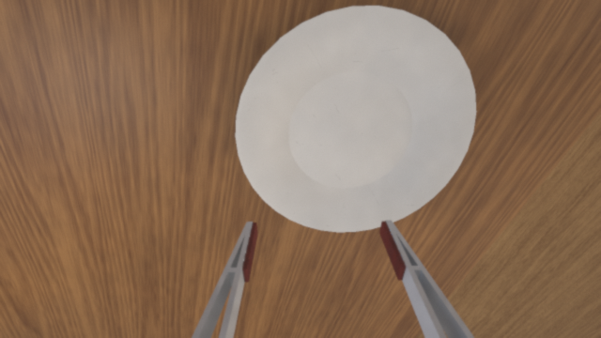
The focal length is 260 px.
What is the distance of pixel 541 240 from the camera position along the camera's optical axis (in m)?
1.115

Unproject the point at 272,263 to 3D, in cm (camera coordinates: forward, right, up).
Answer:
(24.2, -2.6, -8.9)

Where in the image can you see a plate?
(355,118)

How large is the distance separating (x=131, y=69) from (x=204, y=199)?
0.335 feet

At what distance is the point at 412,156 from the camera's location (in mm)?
180

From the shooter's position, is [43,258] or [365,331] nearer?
[43,258]

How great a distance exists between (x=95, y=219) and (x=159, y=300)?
0.112 metres

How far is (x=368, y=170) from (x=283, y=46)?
0.103 m

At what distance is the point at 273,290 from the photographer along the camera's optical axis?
26.1cm

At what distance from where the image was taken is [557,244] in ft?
3.696

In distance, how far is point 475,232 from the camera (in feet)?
0.735

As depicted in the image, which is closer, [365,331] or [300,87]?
[300,87]

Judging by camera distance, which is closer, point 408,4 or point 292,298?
point 408,4

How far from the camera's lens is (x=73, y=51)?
0.503ft

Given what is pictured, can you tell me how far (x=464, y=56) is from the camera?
0.156 meters

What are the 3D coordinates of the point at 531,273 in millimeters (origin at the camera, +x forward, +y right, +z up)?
(1218, 1095, -497)

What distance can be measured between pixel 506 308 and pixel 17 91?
74.84 inches

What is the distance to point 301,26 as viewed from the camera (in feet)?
0.436
